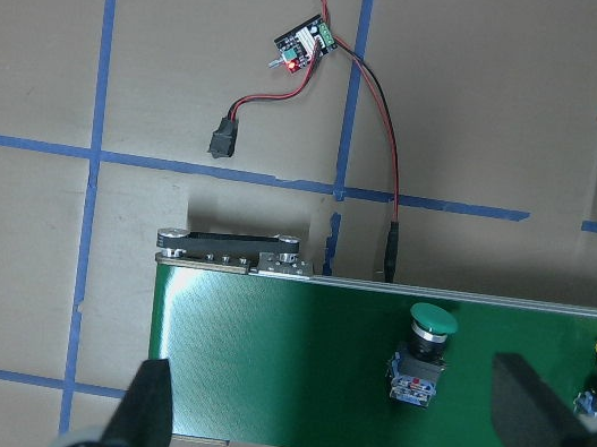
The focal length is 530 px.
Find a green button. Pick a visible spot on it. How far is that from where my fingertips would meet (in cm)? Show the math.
Where the fingertips would meet: at (327, 368), depth ≈ 16.0 cm
Green button: at (435, 319), depth ≈ 42.3 cm
Ahead = object depth - fingertip depth = 42.3 - 16.0 = 26.3 cm
Right of the fingertips ≈ 10.8 cm
Down from the fingertips ≈ 5.5 cm
Total distance = √(ahead² + right² + down²) = √(26.3² + 10.8² + 5.5²) = 29.0 cm
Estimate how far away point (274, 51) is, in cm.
49.8
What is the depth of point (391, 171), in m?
0.506
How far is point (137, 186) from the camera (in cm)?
51.3
